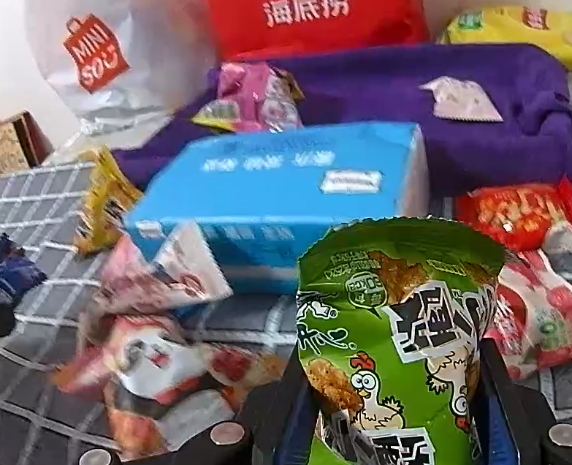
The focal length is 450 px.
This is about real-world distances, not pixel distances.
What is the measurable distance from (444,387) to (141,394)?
0.381 ft

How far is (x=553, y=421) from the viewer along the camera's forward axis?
0.234 ft

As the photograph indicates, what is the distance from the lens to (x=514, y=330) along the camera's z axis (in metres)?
0.157

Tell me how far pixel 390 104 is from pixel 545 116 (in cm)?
15.2

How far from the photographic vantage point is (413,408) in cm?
8.3

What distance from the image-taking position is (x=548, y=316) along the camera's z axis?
15.8 centimetres

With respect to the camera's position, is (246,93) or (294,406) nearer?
(294,406)

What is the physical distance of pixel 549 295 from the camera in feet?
0.531

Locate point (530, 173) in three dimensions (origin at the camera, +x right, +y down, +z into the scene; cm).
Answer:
(13.7, -3.4, 22.7)

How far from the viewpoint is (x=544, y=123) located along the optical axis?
0.793ft

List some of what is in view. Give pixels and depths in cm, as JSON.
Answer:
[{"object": "green chicken-print snack packet", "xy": [396, 359], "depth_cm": 8.5}, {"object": "panda-print packet", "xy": [155, 373], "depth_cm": 15.9}, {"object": "red packet", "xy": [527, 213], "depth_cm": 20.4}, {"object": "purple towel", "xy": [389, 88], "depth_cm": 40.4}]

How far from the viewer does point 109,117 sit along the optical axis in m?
0.564

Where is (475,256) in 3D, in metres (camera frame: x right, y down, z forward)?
(0.044, 0.006, 0.097)

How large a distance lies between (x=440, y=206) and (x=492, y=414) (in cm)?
19.1

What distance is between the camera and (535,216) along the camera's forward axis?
0.201 m

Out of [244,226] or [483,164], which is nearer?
[244,226]

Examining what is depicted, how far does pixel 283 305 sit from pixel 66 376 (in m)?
0.117

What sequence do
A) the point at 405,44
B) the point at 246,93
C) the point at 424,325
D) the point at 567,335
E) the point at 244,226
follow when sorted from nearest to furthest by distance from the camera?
the point at 424,325 < the point at 567,335 < the point at 244,226 < the point at 246,93 < the point at 405,44
